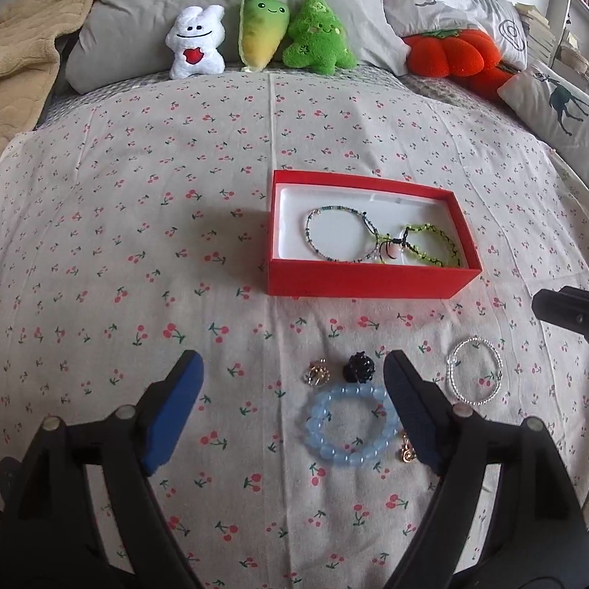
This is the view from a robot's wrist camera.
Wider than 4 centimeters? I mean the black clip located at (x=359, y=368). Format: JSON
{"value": false}
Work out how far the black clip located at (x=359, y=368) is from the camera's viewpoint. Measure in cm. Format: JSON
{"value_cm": 19.5}
